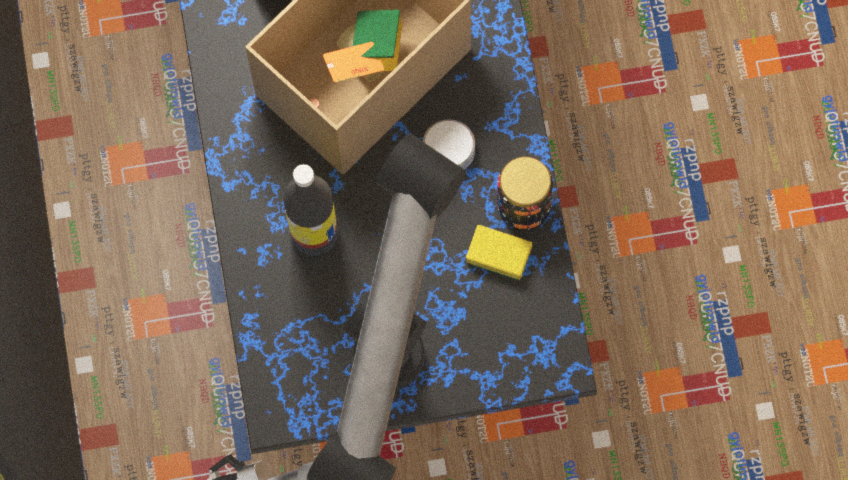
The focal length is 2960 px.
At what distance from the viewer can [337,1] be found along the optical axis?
4802 millimetres

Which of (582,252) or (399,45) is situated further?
(582,252)

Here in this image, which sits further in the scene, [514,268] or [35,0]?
[35,0]

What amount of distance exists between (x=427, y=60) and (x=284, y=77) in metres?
0.273

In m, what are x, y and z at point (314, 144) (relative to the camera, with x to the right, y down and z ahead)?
(-0.177, -0.154, 4.780)

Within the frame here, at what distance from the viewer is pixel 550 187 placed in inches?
183.55

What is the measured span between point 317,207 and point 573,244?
1.240 meters

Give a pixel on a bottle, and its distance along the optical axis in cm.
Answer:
(310, 212), 455.9 cm

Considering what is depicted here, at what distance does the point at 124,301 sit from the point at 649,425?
103.3 centimetres

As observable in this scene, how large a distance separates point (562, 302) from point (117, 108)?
1.410m

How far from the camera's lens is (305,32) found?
478.8 cm

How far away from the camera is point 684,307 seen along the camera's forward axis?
18.599ft

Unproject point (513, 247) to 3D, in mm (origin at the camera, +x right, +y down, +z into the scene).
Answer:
(143, 12, 4718)

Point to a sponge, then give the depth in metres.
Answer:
[499, 252], 4.716 metres

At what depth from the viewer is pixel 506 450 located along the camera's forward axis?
18.349 ft

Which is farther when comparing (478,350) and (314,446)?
(314,446)

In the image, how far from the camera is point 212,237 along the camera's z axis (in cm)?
572.8

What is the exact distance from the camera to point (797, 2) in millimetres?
5849

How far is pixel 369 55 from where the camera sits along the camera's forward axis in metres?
4.715
